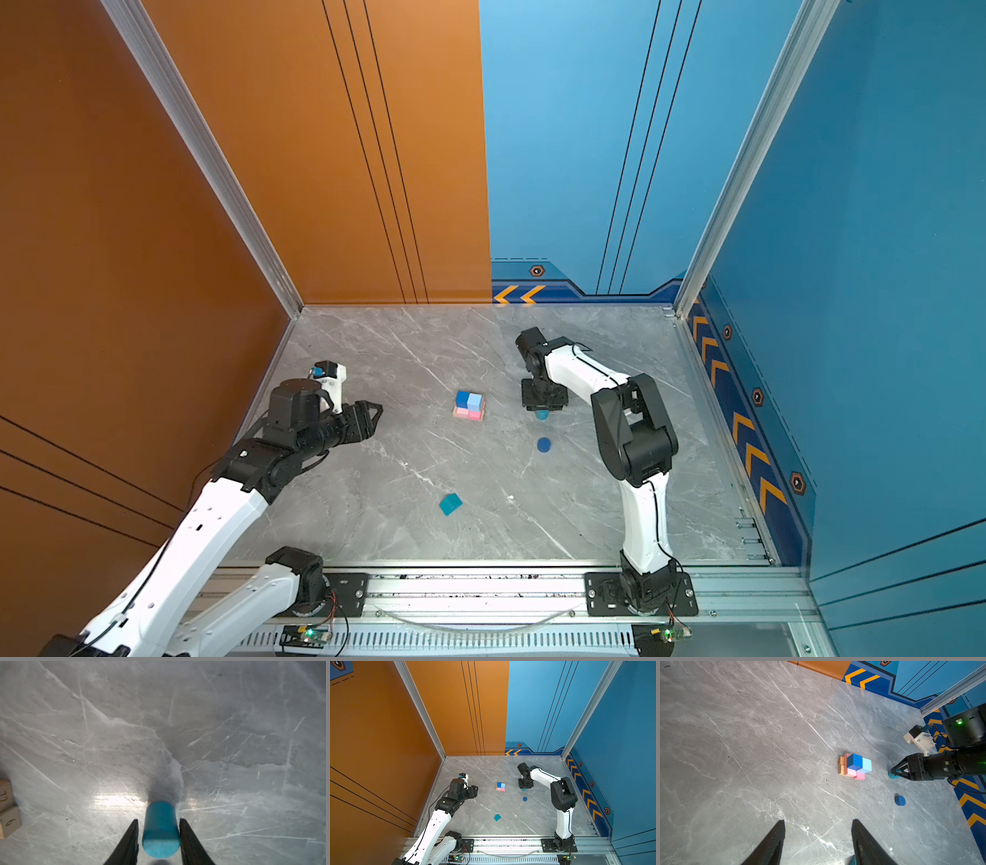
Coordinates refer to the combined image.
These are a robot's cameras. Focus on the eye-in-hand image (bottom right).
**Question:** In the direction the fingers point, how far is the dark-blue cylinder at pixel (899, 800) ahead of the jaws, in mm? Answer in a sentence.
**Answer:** Along where the gripper points, the separation between its tips and the dark-blue cylinder at pixel (899, 800) is 212 millimetres.

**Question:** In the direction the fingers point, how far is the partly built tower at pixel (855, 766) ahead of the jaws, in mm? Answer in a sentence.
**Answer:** Along where the gripper points, the separation between its tips and the partly built tower at pixel (855, 766) is 197 millimetres.

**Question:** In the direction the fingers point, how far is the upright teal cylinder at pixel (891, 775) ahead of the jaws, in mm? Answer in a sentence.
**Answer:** Along where the gripper points, the separation between its tips and the upright teal cylinder at pixel (891, 775) is 271 millimetres.

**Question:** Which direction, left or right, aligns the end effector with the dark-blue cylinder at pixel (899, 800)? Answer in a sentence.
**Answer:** To reach the dark-blue cylinder at pixel (899, 800), the hand has to go right.

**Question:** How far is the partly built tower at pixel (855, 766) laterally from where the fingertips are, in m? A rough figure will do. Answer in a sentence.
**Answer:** The left-right offset of the partly built tower at pixel (855, 766) with respect to the end effector is 0.10 metres to the right.

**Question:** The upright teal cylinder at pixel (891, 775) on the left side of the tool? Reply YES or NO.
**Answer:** NO

